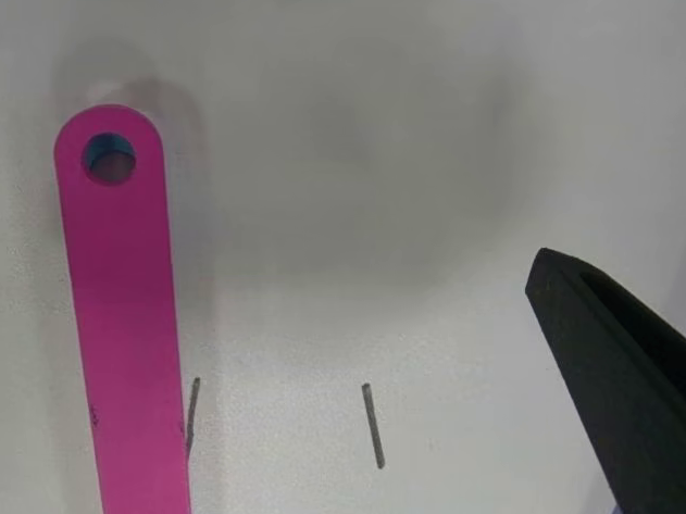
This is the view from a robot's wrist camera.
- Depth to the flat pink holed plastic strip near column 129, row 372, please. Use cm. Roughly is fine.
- About 14 cm.
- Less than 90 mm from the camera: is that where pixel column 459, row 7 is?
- No.
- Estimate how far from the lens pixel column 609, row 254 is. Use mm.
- About 169 mm.
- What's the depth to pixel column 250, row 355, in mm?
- About 155 mm.
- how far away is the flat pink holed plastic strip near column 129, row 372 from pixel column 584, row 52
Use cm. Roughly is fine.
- About 11 cm.
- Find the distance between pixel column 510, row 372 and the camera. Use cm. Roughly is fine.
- About 17 cm.
